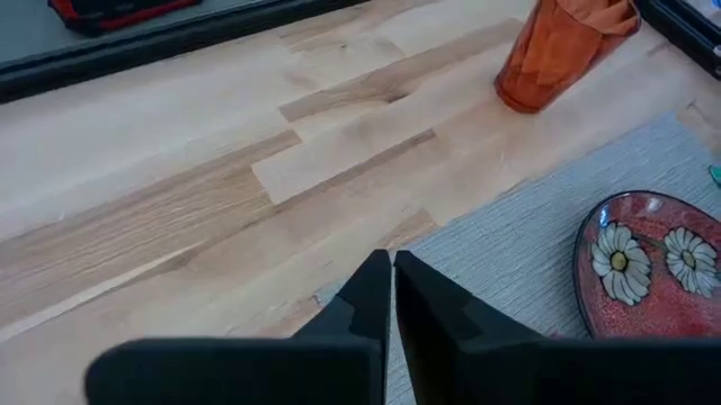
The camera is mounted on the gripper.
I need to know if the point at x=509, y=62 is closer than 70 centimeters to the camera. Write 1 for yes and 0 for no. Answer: 1
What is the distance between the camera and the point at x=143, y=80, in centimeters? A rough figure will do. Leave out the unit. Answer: 33
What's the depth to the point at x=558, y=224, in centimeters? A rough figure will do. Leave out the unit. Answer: 35
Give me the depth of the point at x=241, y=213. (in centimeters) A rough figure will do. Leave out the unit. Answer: 29
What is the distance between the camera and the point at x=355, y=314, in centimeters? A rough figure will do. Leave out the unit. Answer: 7
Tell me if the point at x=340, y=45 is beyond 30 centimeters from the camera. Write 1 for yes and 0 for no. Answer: 1
